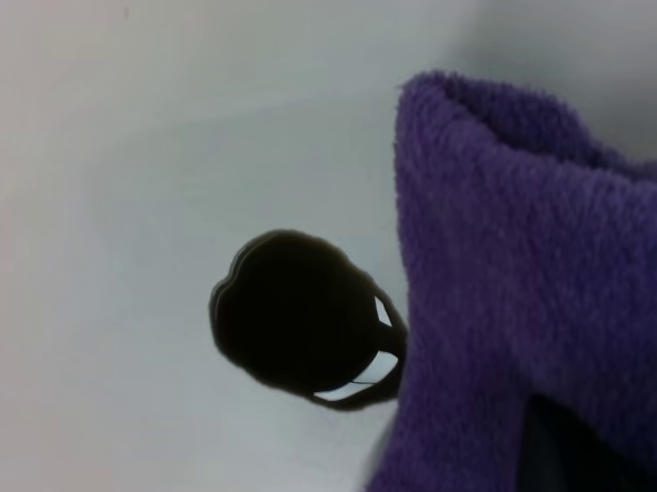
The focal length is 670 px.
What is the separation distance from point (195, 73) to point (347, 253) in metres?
0.062

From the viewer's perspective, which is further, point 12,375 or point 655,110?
point 12,375

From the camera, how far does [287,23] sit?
17.4 centimetres

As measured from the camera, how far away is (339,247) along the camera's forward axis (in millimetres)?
173

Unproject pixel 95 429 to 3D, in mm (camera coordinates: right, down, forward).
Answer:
(-66, 52, 191)

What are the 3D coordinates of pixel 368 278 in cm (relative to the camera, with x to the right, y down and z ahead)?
(1.0, 0.8, 17.2)

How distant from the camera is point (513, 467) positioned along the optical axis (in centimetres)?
12.9

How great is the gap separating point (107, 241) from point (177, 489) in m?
0.071

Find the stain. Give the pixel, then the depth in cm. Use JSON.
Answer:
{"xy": [295, 322], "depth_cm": 17.5}

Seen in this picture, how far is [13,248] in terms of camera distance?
0.193 metres

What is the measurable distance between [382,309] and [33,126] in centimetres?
10.9

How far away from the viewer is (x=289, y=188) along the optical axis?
175 mm

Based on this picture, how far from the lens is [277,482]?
0.583ft

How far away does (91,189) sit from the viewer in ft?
0.613

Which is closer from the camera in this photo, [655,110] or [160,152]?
[655,110]

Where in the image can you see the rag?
(527,267)

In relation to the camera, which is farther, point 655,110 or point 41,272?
point 41,272

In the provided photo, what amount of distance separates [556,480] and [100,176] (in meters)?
0.141

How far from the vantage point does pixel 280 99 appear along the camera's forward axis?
17.5cm
